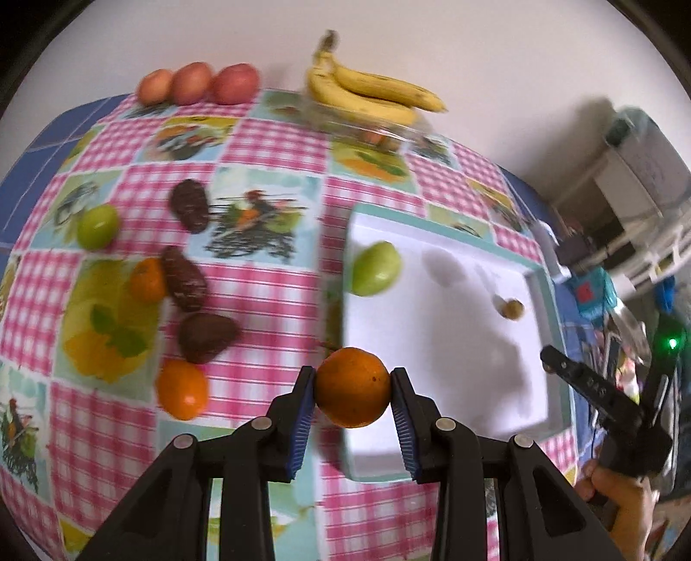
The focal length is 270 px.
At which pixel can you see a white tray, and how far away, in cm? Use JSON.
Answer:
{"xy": [454, 366], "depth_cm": 22.5}

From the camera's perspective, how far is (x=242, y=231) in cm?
21.6

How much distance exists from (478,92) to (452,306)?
43.2cm

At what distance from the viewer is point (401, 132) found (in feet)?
0.940

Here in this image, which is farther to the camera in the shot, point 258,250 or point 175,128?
point 175,128

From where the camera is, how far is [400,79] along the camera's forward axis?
0.333m

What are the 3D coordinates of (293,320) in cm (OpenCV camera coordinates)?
(-4.3, 1.3, 20.0)

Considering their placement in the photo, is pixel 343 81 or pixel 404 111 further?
pixel 404 111

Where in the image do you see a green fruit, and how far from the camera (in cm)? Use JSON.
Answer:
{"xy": [375, 268], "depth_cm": 19.9}

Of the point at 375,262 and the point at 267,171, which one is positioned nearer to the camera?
the point at 375,262

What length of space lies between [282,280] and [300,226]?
0.195 feet

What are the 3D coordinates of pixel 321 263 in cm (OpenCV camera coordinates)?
(-2.5, -3.5, 22.8)

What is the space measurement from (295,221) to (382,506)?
0.844ft

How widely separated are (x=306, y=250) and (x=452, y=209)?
0.681ft

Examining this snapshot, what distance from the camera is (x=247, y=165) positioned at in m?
0.242

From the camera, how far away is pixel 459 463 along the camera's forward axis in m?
0.055

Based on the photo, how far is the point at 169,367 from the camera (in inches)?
5.24

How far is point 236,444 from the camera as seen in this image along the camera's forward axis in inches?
2.46

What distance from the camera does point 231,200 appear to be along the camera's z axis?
0.735 feet
